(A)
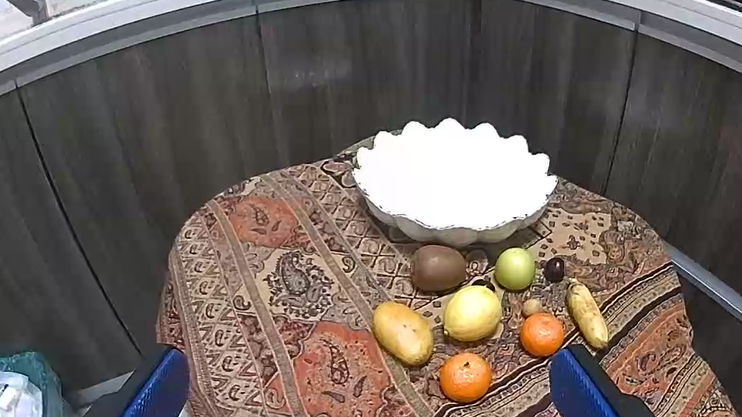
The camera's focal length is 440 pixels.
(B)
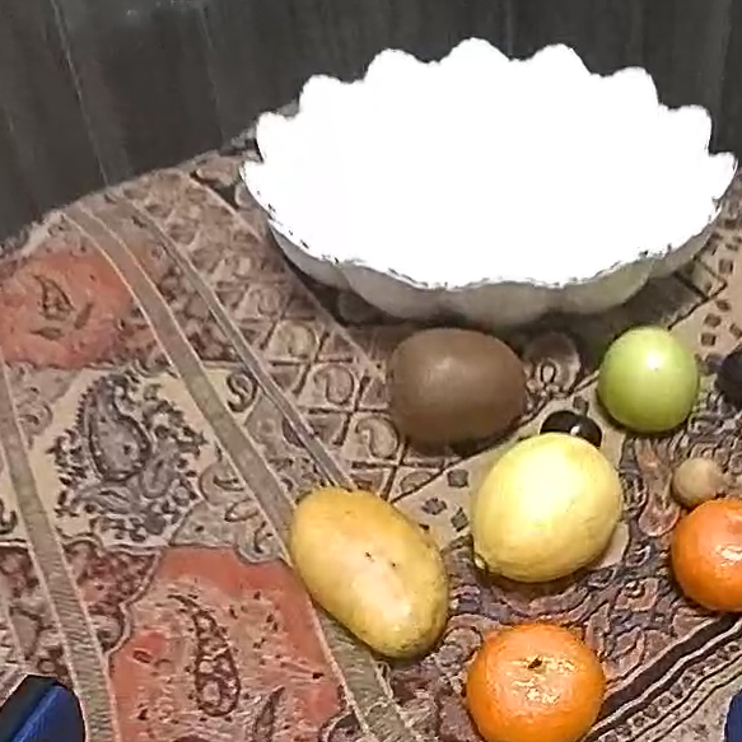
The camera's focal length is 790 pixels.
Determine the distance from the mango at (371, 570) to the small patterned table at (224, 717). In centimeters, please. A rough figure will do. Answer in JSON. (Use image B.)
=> {"answer_cm": 8}
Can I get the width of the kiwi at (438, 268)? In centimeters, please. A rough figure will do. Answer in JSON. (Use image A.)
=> {"answer_cm": 6}
